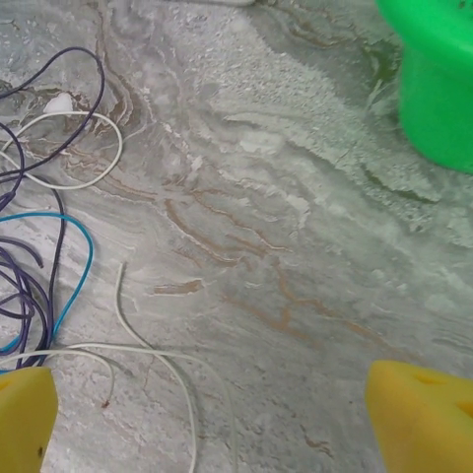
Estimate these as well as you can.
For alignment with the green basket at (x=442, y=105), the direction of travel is right.
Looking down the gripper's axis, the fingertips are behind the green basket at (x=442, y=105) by 8.2 centimeters.
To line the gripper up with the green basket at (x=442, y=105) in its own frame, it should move 8.9 centimeters right and 5.5 centimeters up.
